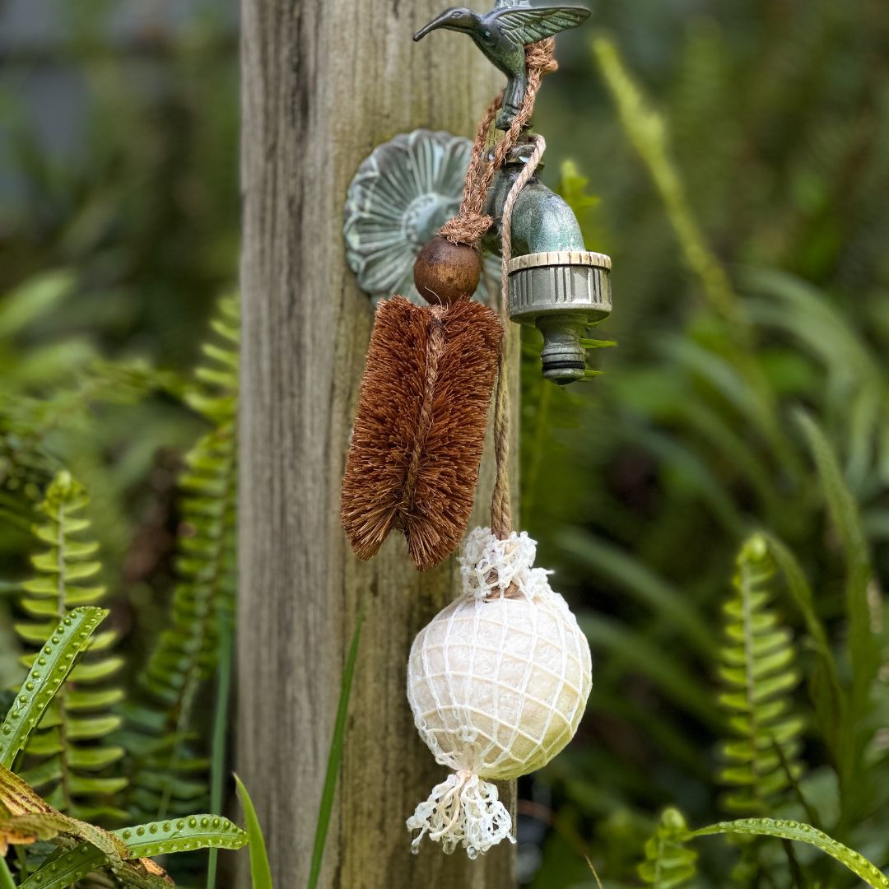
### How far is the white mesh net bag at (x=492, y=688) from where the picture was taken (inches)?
19.3 inches or so.

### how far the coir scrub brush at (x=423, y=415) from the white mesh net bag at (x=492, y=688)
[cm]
It's about 9.4 centimetres.

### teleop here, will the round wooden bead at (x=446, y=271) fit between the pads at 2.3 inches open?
yes

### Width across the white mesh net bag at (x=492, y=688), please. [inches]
Maybe 2.4 inches.

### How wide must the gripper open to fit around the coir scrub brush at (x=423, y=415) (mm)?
Best guess: 43 millimetres.

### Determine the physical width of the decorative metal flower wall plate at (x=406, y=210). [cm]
Close to 6.6 centimetres.

